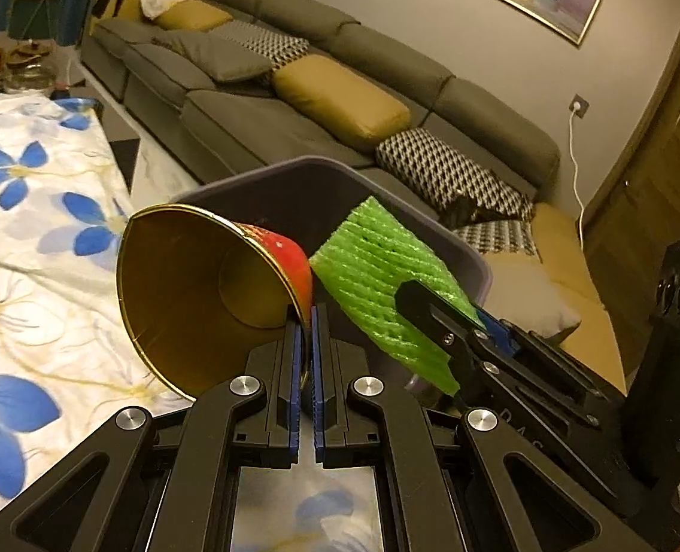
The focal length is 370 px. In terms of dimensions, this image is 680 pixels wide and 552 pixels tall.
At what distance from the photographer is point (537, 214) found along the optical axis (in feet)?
4.370

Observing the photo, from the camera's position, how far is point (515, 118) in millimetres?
1425

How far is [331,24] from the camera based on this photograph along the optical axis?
63.26 inches

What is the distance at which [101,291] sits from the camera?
0.209 m

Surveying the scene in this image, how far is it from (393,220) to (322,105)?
145.8cm

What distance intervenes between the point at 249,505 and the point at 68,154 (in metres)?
0.347

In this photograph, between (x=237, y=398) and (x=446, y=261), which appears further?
(x=446, y=261)

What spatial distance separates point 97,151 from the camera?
0.303 m

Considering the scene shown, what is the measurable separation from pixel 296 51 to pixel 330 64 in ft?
0.678

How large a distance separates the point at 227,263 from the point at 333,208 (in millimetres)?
258

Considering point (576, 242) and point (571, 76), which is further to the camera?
point (571, 76)

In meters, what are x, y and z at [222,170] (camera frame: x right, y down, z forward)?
(-0.433, -0.384, 1.258)

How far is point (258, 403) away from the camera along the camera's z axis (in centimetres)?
7.9

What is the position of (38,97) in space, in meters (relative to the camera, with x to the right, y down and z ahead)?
(-0.377, -0.211, 0.297)

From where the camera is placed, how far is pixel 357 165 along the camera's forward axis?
1371mm

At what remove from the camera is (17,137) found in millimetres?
244

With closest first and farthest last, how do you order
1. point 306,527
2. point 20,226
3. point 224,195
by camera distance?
point 306,527
point 20,226
point 224,195

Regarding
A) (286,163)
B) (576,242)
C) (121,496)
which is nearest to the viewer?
(121,496)

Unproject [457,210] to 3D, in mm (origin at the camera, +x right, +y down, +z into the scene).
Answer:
(380, -201, 1122)

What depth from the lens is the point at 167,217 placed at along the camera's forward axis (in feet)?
0.407

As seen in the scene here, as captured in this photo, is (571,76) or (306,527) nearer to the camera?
(306,527)

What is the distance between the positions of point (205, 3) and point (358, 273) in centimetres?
249.4

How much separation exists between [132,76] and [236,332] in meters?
1.869
